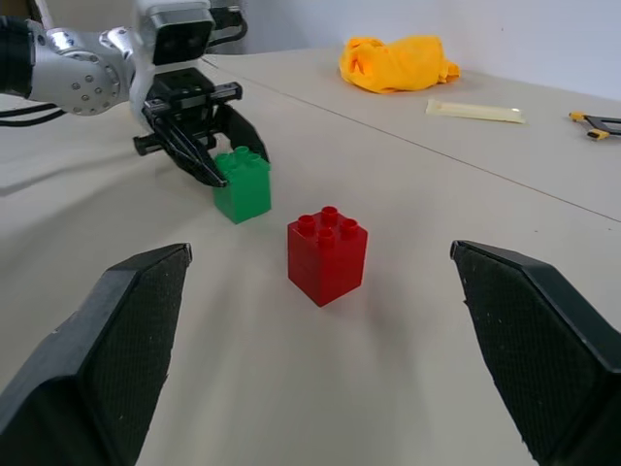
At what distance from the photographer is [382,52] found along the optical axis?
57.7cm

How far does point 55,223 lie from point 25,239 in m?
0.022

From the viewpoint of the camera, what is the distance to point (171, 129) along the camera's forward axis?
285 mm

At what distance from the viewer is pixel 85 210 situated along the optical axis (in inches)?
11.64

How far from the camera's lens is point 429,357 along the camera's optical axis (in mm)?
184

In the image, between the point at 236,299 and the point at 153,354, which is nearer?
the point at 153,354

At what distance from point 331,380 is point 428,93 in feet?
1.807

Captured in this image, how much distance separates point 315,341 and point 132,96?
9.66 inches

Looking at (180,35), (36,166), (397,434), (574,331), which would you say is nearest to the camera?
(574,331)

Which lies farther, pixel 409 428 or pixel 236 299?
pixel 236 299

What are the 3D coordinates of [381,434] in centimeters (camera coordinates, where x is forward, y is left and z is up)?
(15.3, -3.1, -8.1)

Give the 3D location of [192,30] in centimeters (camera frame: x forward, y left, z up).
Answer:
(26.9, 8.0, 14.2)

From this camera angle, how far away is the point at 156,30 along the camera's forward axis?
0.254 meters

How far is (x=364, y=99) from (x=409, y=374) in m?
0.475

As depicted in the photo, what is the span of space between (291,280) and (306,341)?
0.153 ft

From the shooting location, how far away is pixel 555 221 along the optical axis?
284 mm

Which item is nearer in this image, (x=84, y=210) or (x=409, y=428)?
(x=409, y=428)

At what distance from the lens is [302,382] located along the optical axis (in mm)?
173

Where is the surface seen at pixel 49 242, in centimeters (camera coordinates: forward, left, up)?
(26.2, 17.7, -0.7)

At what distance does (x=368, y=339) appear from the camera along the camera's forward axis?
194 millimetres

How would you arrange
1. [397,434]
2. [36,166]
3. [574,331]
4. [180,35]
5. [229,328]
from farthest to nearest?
[36,166], [180,35], [229,328], [397,434], [574,331]

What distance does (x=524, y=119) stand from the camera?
489mm

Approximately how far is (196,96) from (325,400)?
0.242 metres
